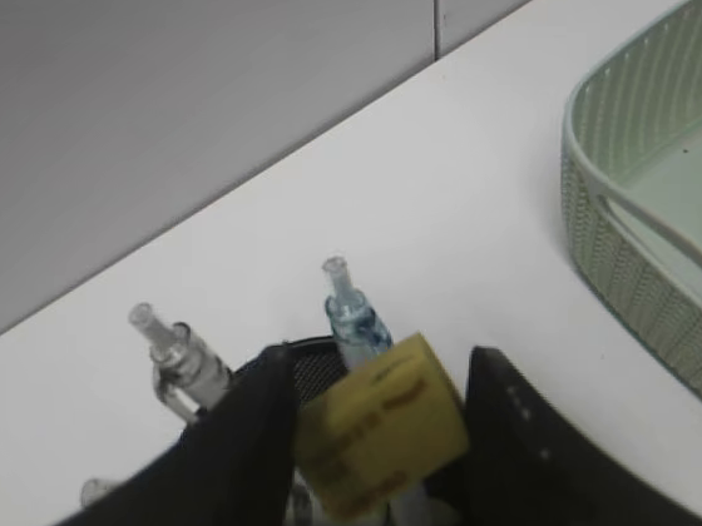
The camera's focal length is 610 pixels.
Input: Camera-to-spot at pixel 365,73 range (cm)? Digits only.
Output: 32.2
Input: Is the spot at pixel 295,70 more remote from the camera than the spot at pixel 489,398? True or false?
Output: True.
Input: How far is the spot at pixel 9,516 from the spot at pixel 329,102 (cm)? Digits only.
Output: 23.3
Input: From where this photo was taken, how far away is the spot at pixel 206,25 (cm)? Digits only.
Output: 24.7
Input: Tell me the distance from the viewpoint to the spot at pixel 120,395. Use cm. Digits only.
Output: 27.6
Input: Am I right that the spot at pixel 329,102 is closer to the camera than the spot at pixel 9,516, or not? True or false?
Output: False.
